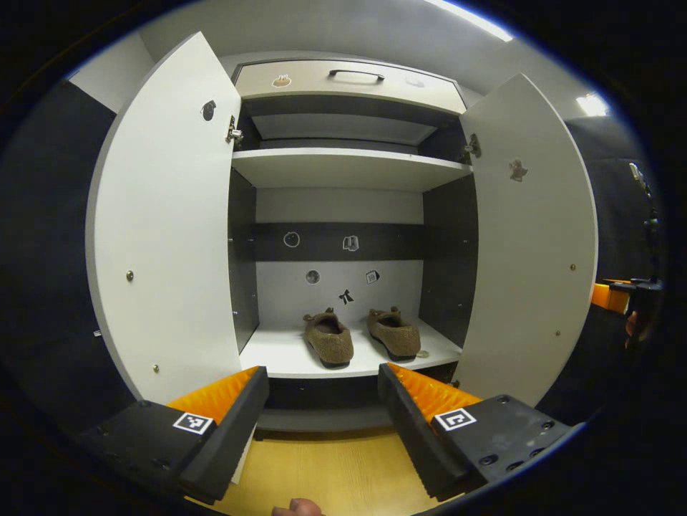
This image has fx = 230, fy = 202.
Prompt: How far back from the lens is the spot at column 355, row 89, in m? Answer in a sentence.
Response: In camera coordinates, the spot at column 355, row 89 has a depth of 0.340 metres.

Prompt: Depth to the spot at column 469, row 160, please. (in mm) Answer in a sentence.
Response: The depth of the spot at column 469, row 160 is 387 millimetres.

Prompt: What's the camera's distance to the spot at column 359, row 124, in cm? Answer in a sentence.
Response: The range from the camera to the spot at column 359, row 124 is 49.2 centimetres.

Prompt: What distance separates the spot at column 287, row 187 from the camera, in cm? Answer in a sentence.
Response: The distance from the camera to the spot at column 287, row 187 is 60.4 centimetres.

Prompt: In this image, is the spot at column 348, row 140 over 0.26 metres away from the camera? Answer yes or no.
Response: Yes

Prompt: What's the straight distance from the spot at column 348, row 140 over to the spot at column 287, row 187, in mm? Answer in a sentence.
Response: The distance from the spot at column 348, row 140 to the spot at column 287, row 187 is 246 millimetres.

